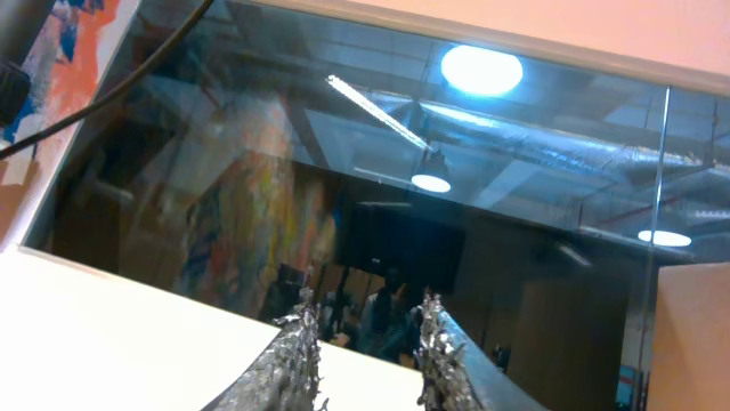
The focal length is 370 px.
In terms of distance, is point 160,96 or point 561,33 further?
point 160,96

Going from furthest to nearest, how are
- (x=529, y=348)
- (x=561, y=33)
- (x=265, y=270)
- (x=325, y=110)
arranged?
(x=325, y=110) > (x=265, y=270) > (x=529, y=348) > (x=561, y=33)

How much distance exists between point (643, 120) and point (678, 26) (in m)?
0.237

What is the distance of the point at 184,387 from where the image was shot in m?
0.859

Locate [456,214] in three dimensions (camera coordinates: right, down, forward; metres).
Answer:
(0.260, 0.027, 1.011)

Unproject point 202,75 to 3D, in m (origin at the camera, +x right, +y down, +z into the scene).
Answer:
(-0.495, -0.399, 1.146)

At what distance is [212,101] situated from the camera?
44.47 inches

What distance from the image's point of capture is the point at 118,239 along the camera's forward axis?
102.6 centimetres

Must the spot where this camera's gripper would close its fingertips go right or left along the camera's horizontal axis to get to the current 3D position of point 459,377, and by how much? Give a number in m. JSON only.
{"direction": "right", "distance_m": 0.017}

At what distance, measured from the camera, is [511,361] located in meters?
0.888

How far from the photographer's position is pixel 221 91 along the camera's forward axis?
1.132m

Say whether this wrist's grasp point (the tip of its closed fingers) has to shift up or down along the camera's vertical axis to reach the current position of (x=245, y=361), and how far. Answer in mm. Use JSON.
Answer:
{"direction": "down", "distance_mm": 338}

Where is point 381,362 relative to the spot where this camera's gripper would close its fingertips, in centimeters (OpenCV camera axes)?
(4.8, 34.0, 78.0)

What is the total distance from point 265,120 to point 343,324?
63.0cm

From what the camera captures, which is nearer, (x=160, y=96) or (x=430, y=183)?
(x=430, y=183)

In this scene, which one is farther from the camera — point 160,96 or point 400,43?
point 160,96

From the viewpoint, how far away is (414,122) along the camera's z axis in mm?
1060

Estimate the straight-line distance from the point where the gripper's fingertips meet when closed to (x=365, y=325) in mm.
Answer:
888

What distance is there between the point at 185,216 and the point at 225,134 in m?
0.268

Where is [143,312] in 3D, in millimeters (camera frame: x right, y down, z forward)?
(-544, 269, 916)

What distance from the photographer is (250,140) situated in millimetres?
1100

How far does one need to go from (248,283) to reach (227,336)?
144mm

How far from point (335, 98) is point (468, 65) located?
1.270 ft

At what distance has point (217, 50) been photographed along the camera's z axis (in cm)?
114.8

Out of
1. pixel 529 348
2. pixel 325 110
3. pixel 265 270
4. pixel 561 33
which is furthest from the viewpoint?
pixel 325 110

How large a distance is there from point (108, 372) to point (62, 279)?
279mm

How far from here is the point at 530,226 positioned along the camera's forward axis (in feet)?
3.233
